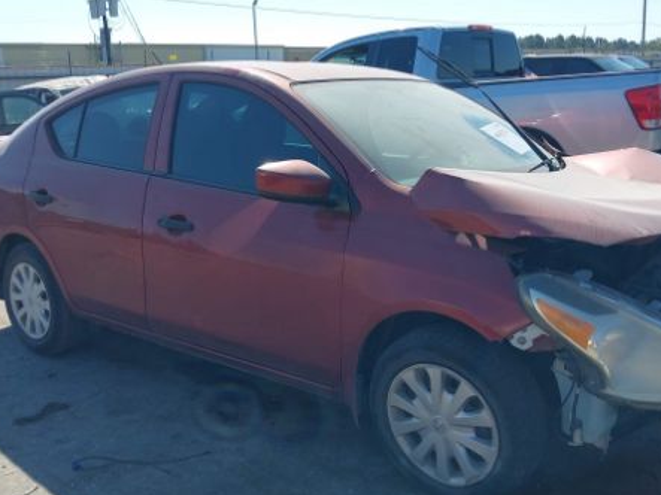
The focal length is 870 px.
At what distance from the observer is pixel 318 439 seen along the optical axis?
165 inches

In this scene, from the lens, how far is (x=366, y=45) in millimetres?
9508

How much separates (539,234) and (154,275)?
2.15 m

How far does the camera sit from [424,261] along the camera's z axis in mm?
3444

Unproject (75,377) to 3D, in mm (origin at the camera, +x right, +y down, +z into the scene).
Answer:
(-1508, 772, 5122)

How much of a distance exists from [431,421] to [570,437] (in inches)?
21.7

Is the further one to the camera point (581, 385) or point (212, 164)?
point (212, 164)

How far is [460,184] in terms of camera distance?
3308 millimetres

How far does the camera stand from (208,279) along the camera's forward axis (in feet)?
13.7

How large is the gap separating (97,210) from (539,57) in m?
12.8

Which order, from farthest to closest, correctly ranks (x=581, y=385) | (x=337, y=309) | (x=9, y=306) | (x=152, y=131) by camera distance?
(x=9, y=306) > (x=152, y=131) > (x=337, y=309) > (x=581, y=385)

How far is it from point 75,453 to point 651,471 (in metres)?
2.63

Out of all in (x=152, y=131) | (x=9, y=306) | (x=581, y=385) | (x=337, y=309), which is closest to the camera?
(x=581, y=385)

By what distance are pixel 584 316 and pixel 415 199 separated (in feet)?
2.57

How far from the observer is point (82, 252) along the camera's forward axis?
4882 millimetres

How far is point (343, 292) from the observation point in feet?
12.0

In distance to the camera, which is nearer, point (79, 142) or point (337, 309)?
point (337, 309)

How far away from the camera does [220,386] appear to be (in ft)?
16.0

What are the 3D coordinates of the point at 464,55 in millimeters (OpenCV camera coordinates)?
(1494, -2130, 9728)

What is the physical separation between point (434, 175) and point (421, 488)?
1.30 metres

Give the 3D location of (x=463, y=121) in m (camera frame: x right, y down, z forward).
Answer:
(0.69, -0.65, 4.54)

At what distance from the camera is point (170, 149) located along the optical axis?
176 inches

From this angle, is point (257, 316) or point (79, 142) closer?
point (257, 316)
